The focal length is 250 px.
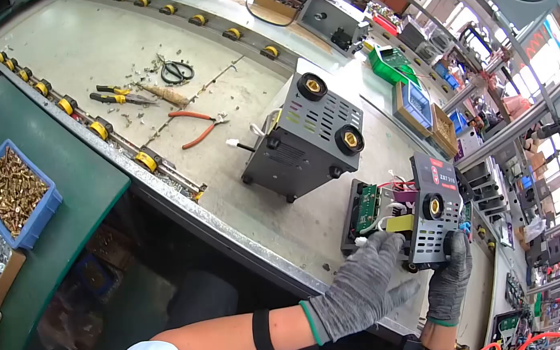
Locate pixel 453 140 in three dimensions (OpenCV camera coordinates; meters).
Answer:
(0.737, -0.162, 0.847)

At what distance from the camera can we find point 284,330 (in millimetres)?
258

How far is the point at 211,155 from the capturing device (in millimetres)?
551

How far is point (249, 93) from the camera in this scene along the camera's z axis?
0.688 meters

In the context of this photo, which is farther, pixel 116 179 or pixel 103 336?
pixel 103 336

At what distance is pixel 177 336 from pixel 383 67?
1045 millimetres

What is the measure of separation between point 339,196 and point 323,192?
4.1cm

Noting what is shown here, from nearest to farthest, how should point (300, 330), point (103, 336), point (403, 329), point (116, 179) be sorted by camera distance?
point (300, 330) < point (116, 179) < point (403, 329) < point (103, 336)

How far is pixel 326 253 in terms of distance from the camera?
463 millimetres

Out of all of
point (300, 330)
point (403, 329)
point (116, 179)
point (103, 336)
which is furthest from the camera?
point (103, 336)

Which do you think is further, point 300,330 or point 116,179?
point 116,179

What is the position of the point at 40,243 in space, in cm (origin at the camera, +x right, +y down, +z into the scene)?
(-40.1, 10.6, 25.6)

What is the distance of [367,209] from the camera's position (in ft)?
1.523

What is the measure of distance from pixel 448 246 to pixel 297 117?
305mm

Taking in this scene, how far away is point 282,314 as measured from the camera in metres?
0.279

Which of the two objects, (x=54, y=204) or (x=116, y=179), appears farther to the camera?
(x=116, y=179)

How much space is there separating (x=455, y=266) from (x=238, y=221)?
14.75 inches

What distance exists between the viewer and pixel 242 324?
0.866 feet

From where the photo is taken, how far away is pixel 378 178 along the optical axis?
2.048ft

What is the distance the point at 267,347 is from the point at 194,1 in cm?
105.6

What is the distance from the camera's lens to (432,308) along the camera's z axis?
309mm

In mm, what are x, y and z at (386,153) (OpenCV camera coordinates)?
(315, -67, 683)

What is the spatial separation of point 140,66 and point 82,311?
3.112 ft
